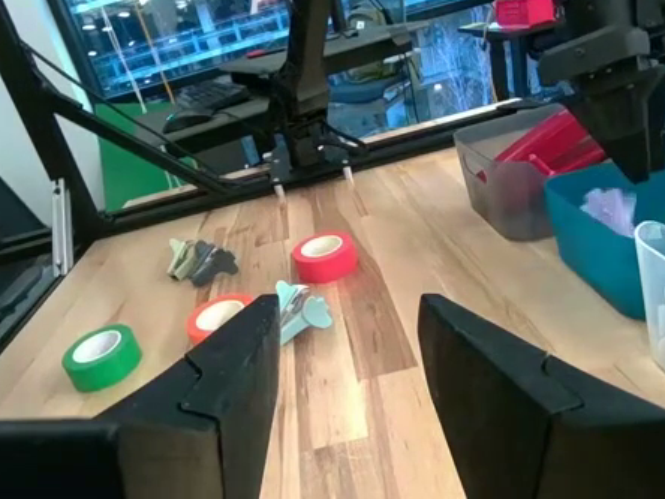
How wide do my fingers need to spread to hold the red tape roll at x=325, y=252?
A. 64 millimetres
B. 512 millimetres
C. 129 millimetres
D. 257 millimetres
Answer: A
